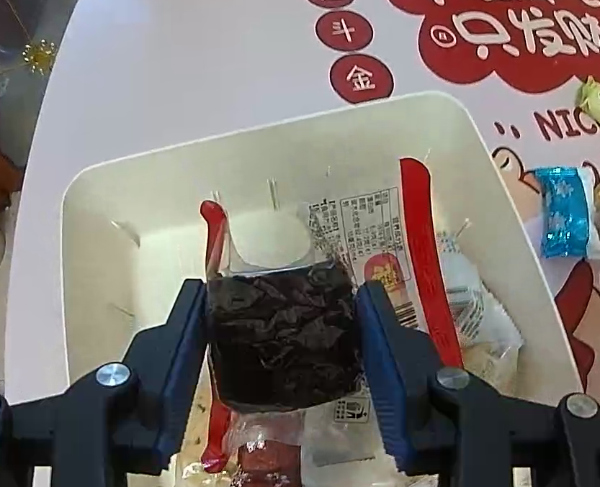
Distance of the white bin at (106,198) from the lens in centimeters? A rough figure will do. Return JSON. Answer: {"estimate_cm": 25}
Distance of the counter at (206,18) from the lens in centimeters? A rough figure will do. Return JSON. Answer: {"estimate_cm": 39}
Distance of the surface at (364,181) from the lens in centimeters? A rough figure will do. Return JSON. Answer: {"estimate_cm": 30}
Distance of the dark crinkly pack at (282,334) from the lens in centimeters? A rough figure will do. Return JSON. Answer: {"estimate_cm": 10}
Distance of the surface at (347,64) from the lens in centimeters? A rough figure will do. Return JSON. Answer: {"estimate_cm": 36}
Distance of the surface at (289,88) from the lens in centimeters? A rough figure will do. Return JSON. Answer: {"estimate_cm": 35}
